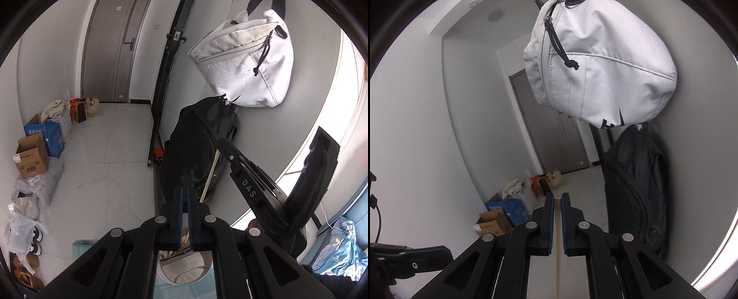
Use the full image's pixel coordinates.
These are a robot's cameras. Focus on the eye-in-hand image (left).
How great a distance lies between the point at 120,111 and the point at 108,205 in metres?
1.446

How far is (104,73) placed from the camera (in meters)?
1.641

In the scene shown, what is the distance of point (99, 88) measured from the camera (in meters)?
1.773

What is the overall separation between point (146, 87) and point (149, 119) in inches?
26.62

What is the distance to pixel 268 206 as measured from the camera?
0.100 m

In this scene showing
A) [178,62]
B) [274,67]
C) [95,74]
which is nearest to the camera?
[274,67]

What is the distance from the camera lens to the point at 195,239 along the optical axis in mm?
62

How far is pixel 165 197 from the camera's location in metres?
0.600

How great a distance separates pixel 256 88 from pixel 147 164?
99.8 centimetres

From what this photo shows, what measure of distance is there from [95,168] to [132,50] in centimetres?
175.3

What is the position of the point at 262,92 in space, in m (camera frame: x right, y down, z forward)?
(0.169, -0.140, 0.250)

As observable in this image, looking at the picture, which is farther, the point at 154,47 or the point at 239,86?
the point at 154,47

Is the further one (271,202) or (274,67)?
(274,67)

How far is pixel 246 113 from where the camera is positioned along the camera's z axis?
378 mm

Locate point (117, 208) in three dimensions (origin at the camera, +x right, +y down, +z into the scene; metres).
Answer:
(-0.419, 0.326, 0.789)

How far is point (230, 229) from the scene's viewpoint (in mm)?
62

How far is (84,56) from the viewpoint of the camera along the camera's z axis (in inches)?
50.99
